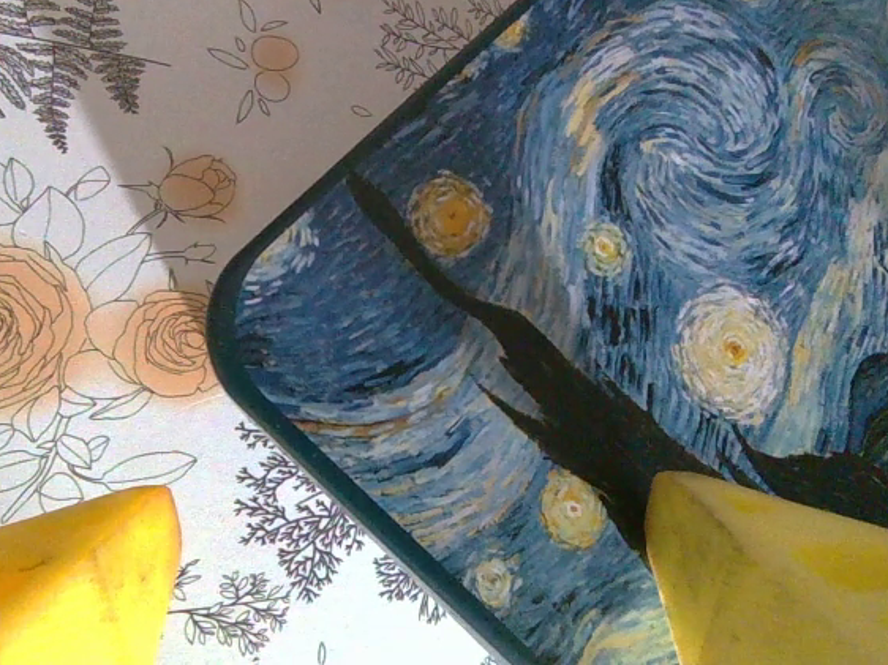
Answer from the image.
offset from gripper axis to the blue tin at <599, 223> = right: 0.031 metres, then up: 0.037 metres
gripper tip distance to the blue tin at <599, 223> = 0.055 metres
